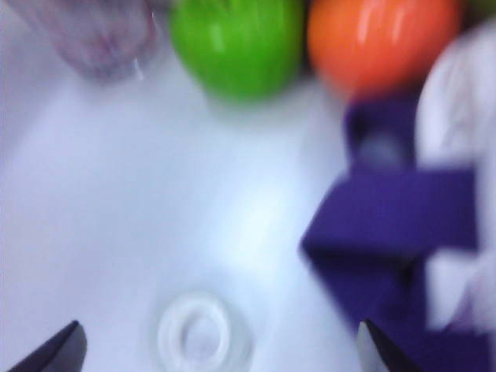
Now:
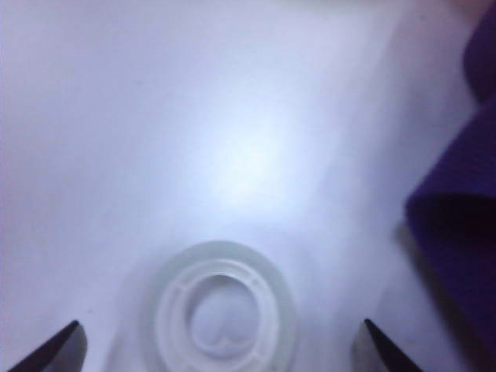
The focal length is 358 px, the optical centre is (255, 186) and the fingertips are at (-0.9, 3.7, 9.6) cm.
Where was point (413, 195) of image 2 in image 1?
[303, 240]
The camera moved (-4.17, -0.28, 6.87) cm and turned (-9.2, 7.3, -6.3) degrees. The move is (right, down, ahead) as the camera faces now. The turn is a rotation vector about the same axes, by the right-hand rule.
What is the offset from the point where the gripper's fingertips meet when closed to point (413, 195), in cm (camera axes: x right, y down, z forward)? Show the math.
Same point in image 1: (303, 240)
Lens distortion: small
With the camera's turn undone = (303, 240) rotated by (9.2, -7.3, 6.3) degrees = (254, 184)
Shift in x = 254 − 413 = -159 px
Pixels from centre = 254 − 255 = -1 px
Depth = (focal length × move right − pixels from centre × move ahead) / shift = (358 × (-4.17) − (-1) × 6.87) / (-159) = (-1492.86 − (-6.87)) / (-159) = -1485.99 / (-159) = 9.3 cm
Right of the camera = (x − centre x) × depth / focal length = (413 − 255) × 9.3 / 358 = 4.1 cm
Down from the camera = (y − centre y) × depth / focal length = (195 − 186) × 9.3 / 358 = 0.2 cm
Offset = (right, down, depth) − fingertips = (4.1, 0.2, 9.3) − (-0.9, 3.7, 9.6) = (5.0, -3.5, -0.3) cm
Is that point where the fingertips would close? no
